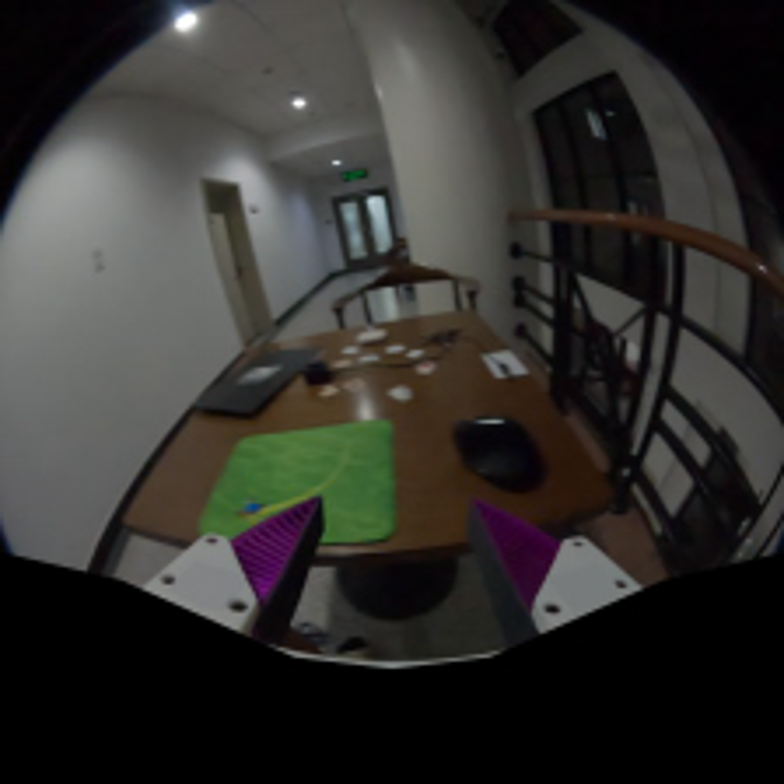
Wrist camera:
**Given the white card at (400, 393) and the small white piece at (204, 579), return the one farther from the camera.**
white card

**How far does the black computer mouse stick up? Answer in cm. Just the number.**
6.4

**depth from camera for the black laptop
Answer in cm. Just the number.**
61.2

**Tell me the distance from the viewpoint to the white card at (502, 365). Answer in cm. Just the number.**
54.2

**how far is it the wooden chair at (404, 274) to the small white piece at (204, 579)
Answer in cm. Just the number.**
150.6

